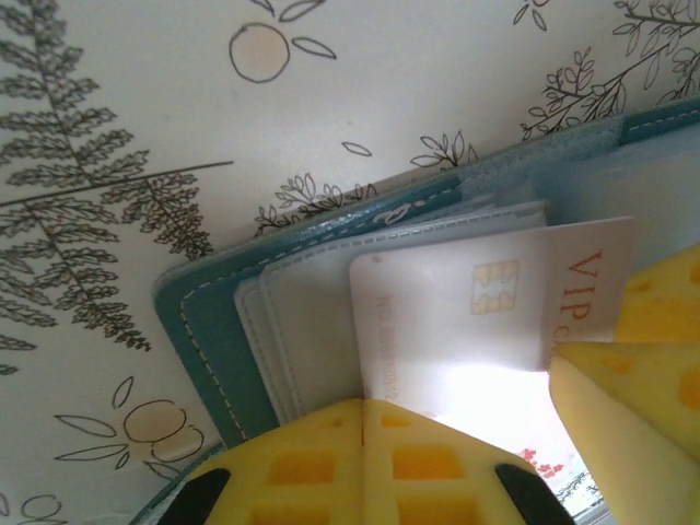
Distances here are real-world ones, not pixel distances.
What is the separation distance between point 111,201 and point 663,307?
0.326ft

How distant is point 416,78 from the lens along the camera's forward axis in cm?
7.2

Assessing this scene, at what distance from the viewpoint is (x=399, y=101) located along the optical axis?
0.073 meters

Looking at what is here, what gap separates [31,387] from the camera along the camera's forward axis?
0.067m

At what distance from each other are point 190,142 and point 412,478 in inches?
2.53

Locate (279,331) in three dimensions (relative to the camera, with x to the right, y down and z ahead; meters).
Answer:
(-0.013, 0.012, 0.076)

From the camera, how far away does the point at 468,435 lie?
7.2cm

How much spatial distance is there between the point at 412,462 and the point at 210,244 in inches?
1.91

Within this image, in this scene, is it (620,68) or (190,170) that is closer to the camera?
(190,170)

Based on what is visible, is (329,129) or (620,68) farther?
(620,68)

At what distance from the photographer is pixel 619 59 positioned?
0.089m

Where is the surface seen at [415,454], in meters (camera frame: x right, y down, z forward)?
(0.010, 0.031, 0.070)

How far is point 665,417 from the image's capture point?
5.9 cm

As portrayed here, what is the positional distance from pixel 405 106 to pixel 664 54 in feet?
0.218

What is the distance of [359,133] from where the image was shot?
7.2 centimetres

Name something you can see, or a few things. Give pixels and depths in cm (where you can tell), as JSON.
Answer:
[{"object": "clear plastic sleeves", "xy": [295, 317]}, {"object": "pale pinkish-white credit card", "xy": [459, 317], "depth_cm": 8.3}, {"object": "stitched teal cover", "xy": [202, 328], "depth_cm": 7.3}]

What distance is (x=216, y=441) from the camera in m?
0.087
